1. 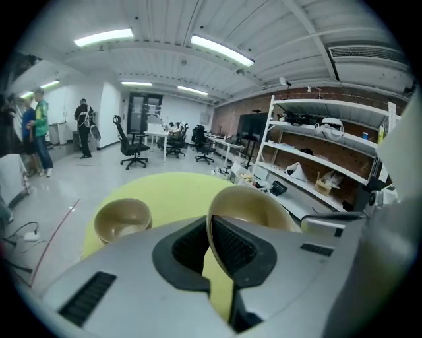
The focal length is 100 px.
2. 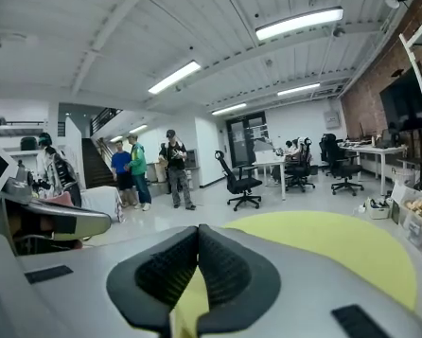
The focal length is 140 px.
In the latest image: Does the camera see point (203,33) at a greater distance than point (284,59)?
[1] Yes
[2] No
2
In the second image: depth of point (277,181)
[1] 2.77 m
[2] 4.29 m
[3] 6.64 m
2
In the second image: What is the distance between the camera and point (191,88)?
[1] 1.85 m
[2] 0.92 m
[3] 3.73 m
3
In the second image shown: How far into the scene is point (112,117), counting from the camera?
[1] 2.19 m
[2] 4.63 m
2
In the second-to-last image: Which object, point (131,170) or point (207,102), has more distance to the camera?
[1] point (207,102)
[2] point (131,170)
1
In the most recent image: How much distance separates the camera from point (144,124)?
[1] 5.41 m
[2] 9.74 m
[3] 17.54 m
1
